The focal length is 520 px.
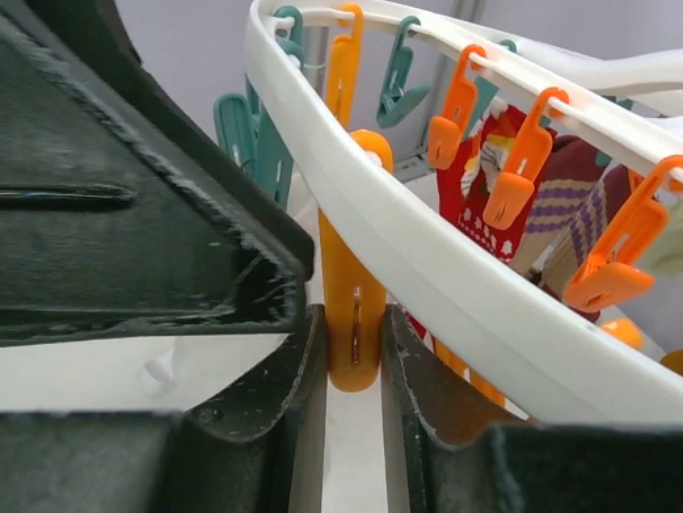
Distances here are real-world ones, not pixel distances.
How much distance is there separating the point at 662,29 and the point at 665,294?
0.295 meters

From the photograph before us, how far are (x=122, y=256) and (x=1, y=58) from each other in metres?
0.037

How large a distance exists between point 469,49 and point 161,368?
0.423 m

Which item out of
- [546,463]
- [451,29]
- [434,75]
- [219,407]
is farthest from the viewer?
[434,75]

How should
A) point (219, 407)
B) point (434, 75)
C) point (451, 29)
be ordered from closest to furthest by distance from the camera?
1. point (219, 407)
2. point (451, 29)
3. point (434, 75)

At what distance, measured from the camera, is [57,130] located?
87 mm

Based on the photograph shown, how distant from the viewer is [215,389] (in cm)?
52.3

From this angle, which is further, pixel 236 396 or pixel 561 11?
pixel 561 11

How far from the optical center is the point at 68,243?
0.090 metres

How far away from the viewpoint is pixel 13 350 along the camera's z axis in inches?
20.64

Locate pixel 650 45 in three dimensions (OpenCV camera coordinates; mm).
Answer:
(318, -217, 501)

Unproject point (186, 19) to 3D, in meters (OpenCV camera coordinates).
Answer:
(-0.157, -0.241, 0.523)

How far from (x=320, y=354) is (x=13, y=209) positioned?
0.062 meters

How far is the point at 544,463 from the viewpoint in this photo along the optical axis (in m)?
0.032

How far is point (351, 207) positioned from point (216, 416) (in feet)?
0.176

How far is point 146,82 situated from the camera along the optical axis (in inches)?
4.77

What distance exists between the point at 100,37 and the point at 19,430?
110 millimetres

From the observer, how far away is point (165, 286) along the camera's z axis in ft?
0.303

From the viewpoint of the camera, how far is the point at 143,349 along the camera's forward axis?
541mm

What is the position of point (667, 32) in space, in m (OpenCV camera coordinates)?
(0.323, -0.222, 0.482)

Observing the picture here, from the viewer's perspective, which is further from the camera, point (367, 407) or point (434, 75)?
point (434, 75)

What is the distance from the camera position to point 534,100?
0.210m

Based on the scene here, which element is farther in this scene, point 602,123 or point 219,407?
point 602,123
